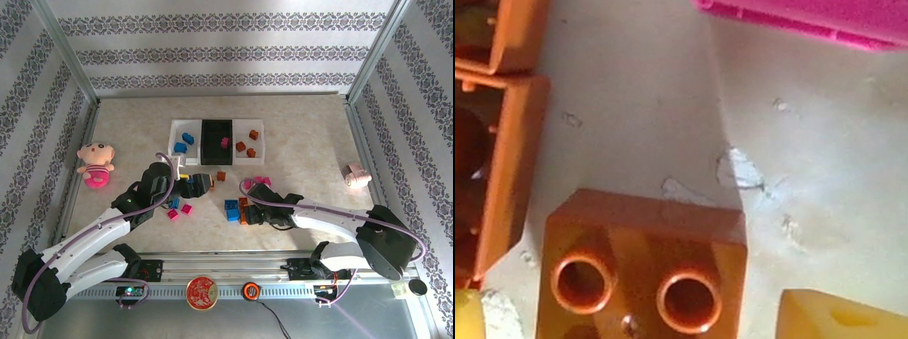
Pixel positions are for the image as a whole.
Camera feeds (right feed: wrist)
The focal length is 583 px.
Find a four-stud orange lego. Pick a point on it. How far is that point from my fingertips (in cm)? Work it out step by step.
Where the fingertips would meet: pixel (631, 319), depth ≈ 9.3 cm
Four-stud orange lego: pixel (635, 308), depth ≈ 9.0 cm
Ahead = object depth - fingertip depth = 9.0 - 9.3 = -0.3 cm
Right of the fingertips ≈ 0.1 cm
Down from the fingertips ≈ -0.3 cm
Total distance = √(ahead² + right² + down²) = √((-0.3)² + 0.1² + (-0.3)²) = 0.4 cm
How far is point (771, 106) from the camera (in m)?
0.103
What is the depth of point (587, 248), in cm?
8.8
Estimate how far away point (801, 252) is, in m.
0.104
